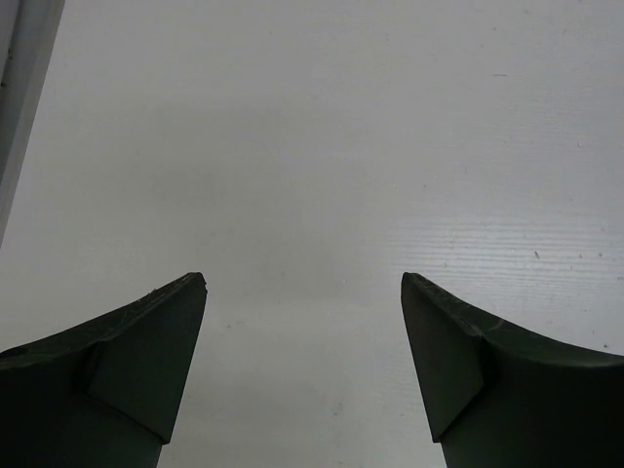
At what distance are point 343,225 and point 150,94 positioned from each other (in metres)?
0.204

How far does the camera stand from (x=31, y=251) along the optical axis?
30.3 centimetres

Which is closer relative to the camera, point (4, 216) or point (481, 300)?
point (481, 300)

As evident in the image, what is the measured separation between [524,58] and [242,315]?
304 millimetres

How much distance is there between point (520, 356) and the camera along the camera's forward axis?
6.6cm

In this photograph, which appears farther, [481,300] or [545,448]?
[481,300]

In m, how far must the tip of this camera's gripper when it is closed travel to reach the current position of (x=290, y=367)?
0.139

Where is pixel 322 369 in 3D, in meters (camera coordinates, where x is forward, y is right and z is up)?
(0.265, 0.005, -0.090)

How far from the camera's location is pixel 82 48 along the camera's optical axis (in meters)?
0.345

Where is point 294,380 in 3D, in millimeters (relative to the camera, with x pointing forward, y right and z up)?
(265, -14, -98)

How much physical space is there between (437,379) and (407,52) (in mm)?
292

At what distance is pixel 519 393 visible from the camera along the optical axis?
0.063m

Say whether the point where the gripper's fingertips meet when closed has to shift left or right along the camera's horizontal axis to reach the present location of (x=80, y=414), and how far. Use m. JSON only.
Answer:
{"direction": "left", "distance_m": 0.039}

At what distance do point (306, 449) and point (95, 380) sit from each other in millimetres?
213

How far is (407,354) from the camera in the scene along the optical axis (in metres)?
0.263

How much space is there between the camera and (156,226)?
0.299 meters

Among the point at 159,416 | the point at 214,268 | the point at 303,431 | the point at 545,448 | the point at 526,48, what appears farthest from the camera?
the point at 526,48

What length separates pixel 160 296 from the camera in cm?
11.6

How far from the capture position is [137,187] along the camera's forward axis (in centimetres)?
30.8

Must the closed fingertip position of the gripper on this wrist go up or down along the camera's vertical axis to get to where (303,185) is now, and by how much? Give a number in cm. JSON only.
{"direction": "up", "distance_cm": 5.8}

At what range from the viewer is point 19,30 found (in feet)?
1.180

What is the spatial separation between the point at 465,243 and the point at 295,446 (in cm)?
18.5

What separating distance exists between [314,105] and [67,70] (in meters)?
0.228

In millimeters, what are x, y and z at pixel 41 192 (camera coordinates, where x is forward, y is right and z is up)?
(314, -228, 39)

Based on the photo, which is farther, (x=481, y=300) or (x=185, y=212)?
(x=185, y=212)

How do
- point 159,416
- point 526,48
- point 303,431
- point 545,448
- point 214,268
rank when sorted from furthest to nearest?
point 526,48, point 214,268, point 303,431, point 159,416, point 545,448

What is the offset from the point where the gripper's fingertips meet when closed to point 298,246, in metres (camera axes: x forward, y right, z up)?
(0.137, -0.006, 0.011)
